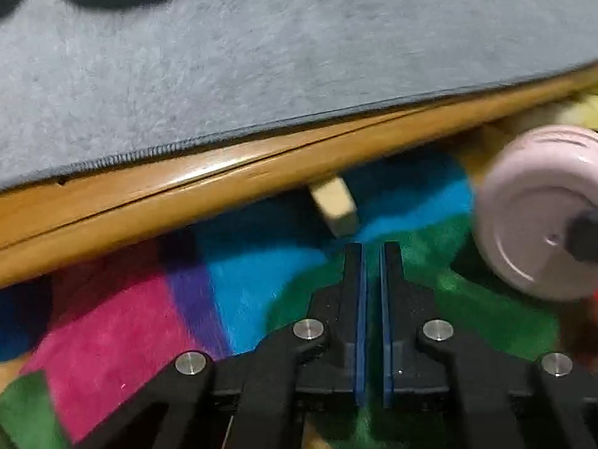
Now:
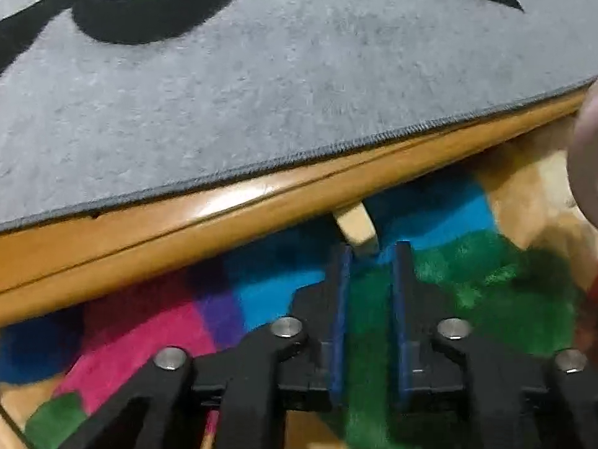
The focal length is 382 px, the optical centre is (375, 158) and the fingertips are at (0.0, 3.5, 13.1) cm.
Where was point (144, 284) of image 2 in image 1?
[112, 255]
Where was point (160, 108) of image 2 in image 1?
[136, 75]
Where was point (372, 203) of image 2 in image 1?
[352, 177]
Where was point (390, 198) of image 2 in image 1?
[370, 174]
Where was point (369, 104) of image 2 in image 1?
[352, 76]
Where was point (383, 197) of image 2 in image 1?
[363, 172]
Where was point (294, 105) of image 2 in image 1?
[273, 75]
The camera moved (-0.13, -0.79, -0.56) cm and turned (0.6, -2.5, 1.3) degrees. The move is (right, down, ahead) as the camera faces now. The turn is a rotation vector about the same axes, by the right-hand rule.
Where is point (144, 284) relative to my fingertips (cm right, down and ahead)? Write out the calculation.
Same point in image 1: (112, 255)
Lens distortion: too large to triangulate
Depth ≈ 11.8 cm
Right of the camera ≈ -8.6 cm
Down from the camera ≈ 4.7 cm
From the fingertips = (right, down, depth) - fingertips = (-8.6, 4.7, 11.8) - (0.0, 3.5, 13.1) = (-8.6, 1.2, -1.3) cm
Would the fingertips close on that exact spot? no
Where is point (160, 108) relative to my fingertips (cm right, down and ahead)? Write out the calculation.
Same point in image 1: (136, 75)
Lens distortion: too large to triangulate
Depth ≈ 12.2 cm
Right of the camera ≈ -7.8 cm
Down from the camera ≈ -1.8 cm
From the fingertips = (right, down, depth) - fingertips = (-7.8, -1.8, 12.2) - (0.0, 3.5, 13.1) = (-7.8, -5.3, -0.9) cm
Would the fingertips close on that exact spot? no
